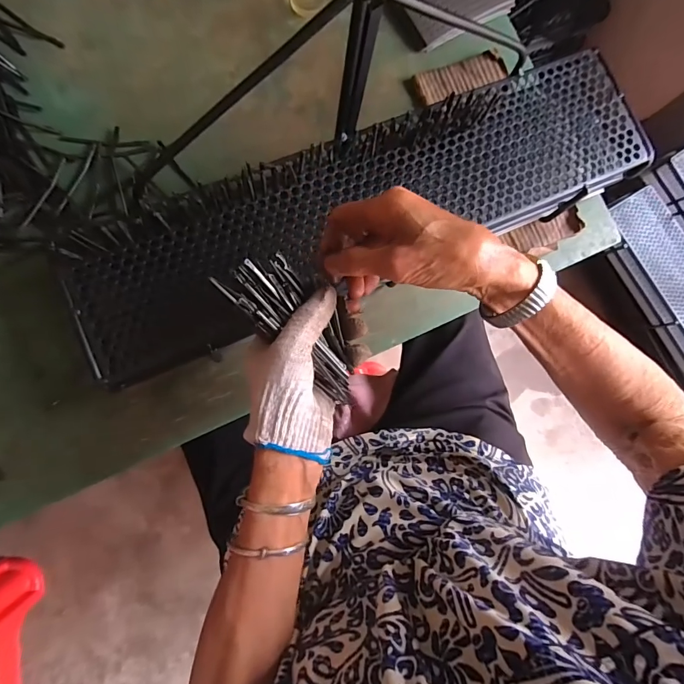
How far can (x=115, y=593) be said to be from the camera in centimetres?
94.7

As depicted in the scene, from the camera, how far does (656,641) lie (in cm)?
18.4

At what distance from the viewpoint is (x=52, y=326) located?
1.402ft

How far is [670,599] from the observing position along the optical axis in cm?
22.0

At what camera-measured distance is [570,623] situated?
0.701 ft

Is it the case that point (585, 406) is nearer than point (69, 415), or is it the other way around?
point (585, 406)

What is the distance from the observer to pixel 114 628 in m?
0.943

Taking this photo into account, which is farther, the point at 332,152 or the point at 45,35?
the point at 45,35

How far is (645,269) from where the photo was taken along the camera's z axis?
935 millimetres

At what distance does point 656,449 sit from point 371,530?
242mm

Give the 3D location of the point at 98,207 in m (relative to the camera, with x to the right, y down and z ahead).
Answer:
(-0.269, -0.148, 0.440)

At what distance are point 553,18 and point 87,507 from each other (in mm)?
1625

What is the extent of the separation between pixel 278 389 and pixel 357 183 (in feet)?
0.774

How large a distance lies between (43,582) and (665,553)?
118.0cm

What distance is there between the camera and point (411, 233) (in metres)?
0.270

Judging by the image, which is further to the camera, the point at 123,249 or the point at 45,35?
the point at 45,35

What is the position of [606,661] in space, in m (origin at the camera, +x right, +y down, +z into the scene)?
(0.124, 0.150, 0.188)

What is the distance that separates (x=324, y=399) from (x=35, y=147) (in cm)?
44.0

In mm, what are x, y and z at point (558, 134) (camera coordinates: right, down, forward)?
(233, -224, 430)

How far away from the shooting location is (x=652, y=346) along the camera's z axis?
1085mm

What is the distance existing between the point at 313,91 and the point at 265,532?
1.632 ft

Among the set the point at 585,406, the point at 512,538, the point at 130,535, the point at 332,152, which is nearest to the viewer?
the point at 512,538

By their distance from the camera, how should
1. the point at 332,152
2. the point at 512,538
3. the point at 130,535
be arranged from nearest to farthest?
the point at 512,538 < the point at 332,152 < the point at 130,535
